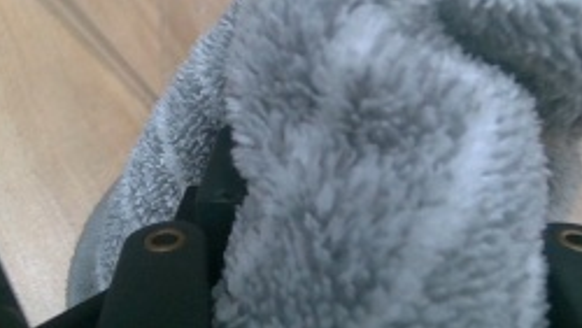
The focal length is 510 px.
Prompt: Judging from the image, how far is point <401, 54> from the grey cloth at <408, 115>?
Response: 0.8 centimeters

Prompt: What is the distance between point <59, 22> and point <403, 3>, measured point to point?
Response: 16.3 centimeters

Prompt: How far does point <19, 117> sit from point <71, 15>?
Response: 4.4 centimeters

